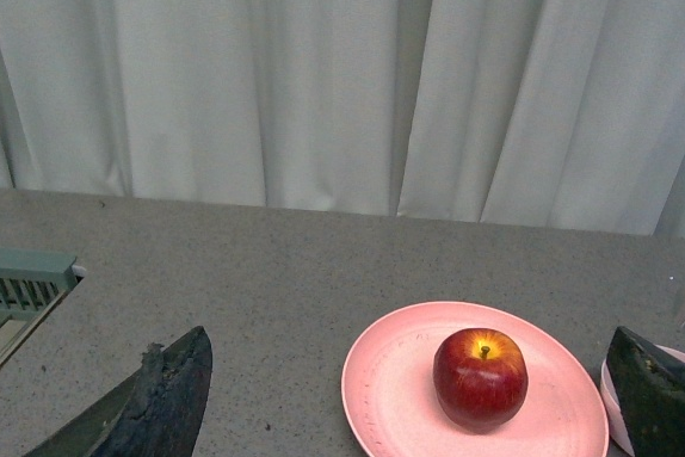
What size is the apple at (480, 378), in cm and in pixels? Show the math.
Real span ≈ 8.4 cm
Edges: (480, 328), (480, 432)
Span in pixels = 432 − 328 = 104 px
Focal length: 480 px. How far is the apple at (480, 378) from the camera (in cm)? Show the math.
Depth = focal length × real span ÷ span in pixels = 480 × 8.4 ÷ 104 = 38.8 cm
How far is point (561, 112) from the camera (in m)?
0.612
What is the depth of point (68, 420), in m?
0.398
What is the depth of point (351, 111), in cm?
63.6
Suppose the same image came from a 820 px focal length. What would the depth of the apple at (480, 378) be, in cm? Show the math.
Depth = focal length × real span ÷ span in pixels = 820 × 8.4 ÷ 104 = 66.2 cm
